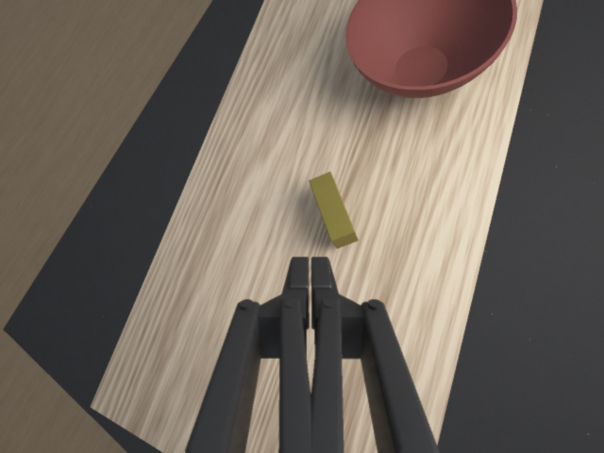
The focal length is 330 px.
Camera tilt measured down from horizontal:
68°
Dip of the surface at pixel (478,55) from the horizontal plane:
49°
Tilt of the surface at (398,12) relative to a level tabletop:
51°
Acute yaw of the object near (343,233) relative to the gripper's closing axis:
72°
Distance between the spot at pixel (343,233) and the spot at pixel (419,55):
23 cm
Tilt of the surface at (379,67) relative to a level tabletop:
44°
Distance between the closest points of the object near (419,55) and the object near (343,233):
9 cm
